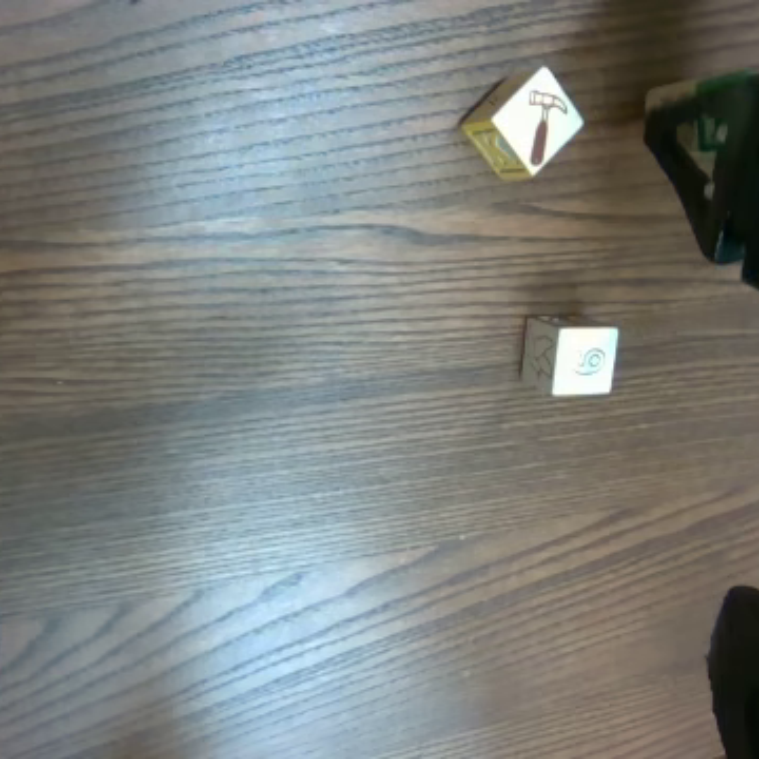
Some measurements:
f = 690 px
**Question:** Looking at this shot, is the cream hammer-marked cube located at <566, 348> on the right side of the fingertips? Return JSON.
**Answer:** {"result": true}

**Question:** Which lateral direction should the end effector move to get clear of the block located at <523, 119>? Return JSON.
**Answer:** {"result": "left"}

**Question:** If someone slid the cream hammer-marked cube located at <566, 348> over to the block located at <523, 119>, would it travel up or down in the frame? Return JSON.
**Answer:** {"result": "up"}

